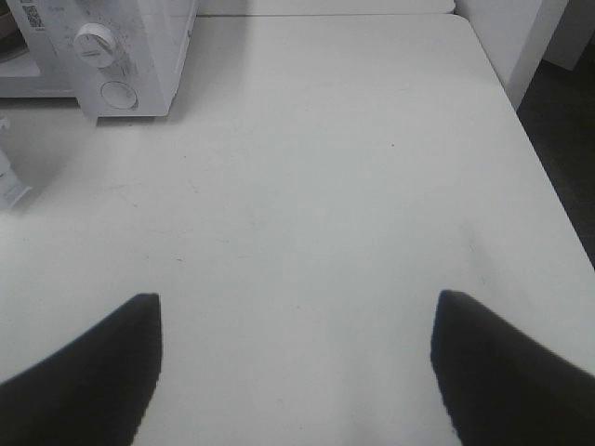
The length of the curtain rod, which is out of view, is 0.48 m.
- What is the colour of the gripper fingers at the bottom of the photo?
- The gripper fingers are black.
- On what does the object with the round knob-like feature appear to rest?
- On the pale flat surface
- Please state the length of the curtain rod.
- The length of the curtain rod is 0.48 m.
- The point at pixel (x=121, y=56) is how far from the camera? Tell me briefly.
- 17.9 inches.
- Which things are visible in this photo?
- The photo shows a broad pale surface, a box-like object with round features, a partly visible object at the left edge, and two dark gripper fingers.
